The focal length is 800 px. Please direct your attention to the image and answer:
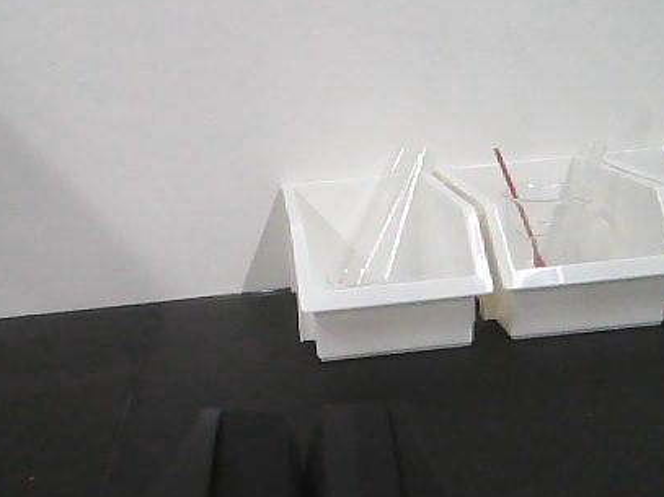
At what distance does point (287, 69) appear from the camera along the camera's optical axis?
2.662 ft

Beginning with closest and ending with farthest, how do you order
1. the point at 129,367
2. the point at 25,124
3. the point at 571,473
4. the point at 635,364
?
the point at 571,473 → the point at 635,364 → the point at 129,367 → the point at 25,124

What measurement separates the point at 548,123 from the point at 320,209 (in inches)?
10.06

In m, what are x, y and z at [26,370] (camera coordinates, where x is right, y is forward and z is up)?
(-0.268, 0.701, -0.108)

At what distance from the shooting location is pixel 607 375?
0.611 metres

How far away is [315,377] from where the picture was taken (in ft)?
2.126

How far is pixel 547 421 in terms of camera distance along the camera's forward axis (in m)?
0.552

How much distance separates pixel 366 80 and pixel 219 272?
0.832 feet

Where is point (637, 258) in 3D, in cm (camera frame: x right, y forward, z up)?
(24.5, 66.2, -0.8)

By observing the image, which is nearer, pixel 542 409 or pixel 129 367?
pixel 542 409

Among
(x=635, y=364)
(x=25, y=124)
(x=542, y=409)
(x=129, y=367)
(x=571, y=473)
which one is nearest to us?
(x=571, y=473)

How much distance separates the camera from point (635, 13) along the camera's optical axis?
83.5 centimetres

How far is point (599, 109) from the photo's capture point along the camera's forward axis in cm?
86.0

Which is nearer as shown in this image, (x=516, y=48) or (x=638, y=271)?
(x=638, y=271)

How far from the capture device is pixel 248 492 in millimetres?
94

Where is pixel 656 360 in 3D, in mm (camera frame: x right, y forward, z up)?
(248, 630, -86)

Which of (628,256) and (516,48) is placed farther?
(516,48)

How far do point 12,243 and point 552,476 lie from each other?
59.0 centimetres

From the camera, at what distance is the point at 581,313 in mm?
681

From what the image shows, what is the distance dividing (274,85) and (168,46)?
0.363 feet

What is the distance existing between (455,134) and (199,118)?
0.871 feet

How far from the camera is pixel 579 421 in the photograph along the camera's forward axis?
549mm

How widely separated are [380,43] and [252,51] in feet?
0.424
